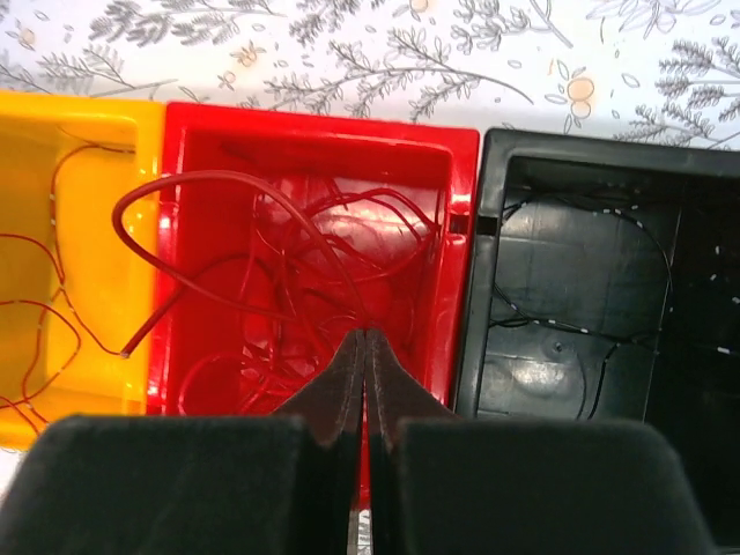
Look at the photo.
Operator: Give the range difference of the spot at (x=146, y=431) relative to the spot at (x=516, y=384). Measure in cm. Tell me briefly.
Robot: My estimate is -20.7 centimetres.
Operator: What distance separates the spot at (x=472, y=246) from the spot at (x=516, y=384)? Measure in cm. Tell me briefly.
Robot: Best guess: 11.0 centimetres.
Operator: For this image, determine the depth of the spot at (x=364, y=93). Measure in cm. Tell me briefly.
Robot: The camera is 24.0 centimetres from the spot at (x=364, y=93).
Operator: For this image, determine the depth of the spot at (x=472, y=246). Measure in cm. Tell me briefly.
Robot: It's about 16.3 centimetres away.
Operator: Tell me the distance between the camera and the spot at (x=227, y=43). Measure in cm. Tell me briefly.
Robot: 24.6 centimetres or so.
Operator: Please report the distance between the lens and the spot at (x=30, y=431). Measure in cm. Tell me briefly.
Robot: The camera is 22.8 centimetres from the spot at (x=30, y=431).
